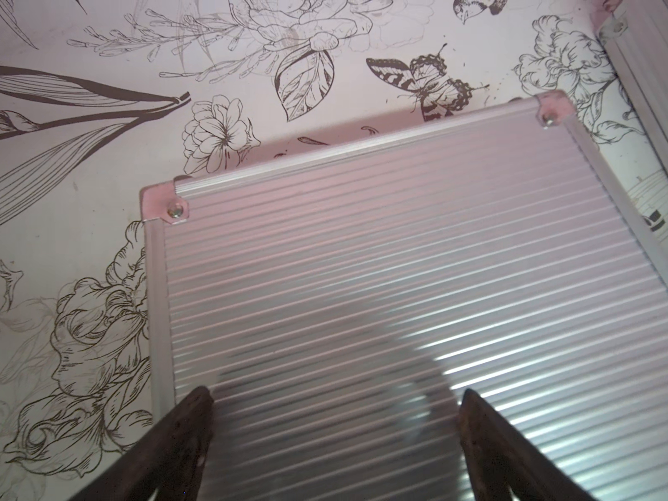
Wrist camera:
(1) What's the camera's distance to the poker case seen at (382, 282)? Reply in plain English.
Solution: Roughly 118mm.
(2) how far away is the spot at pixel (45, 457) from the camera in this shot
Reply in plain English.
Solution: 150mm, roughly.
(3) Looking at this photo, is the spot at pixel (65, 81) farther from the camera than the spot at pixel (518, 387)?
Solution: yes
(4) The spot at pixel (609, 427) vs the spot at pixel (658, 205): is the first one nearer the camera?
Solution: yes
